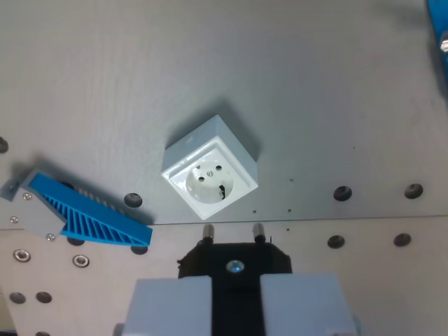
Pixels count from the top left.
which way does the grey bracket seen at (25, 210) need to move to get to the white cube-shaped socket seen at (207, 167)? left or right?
right
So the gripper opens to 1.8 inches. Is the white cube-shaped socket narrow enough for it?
no
